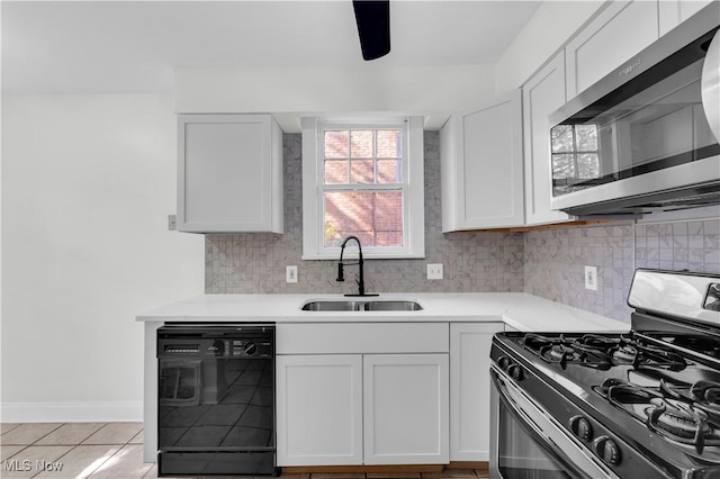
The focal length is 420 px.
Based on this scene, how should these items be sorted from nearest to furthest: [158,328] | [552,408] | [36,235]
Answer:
1. [552,408]
2. [158,328]
3. [36,235]

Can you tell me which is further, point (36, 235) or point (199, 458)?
point (36, 235)

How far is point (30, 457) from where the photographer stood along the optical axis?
2.39 m

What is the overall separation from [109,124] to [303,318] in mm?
2067

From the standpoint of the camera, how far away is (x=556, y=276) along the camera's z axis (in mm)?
2365

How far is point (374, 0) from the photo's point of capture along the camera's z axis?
136cm

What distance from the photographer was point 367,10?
1.40 meters

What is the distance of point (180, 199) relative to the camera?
244 cm

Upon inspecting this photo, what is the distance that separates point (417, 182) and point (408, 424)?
4.85 feet

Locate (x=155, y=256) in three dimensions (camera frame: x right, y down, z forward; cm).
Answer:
(-141, 12, 292)

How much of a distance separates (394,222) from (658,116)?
193 centimetres

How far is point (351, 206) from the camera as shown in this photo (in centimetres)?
284

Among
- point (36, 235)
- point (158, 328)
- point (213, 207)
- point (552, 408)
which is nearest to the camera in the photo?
point (552, 408)

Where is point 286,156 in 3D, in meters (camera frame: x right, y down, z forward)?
(-0.49, -0.55, 2.82)

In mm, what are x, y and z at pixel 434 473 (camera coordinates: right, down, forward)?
(379, 1188, 2141)

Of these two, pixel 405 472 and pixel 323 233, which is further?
pixel 323 233

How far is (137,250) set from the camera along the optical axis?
292cm

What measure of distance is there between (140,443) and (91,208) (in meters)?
1.58

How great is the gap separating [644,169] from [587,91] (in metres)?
0.30

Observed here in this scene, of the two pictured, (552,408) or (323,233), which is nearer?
(552,408)

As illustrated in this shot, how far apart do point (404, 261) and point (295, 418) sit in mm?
1229

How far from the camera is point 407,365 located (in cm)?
206

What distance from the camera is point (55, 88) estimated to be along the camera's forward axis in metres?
2.81
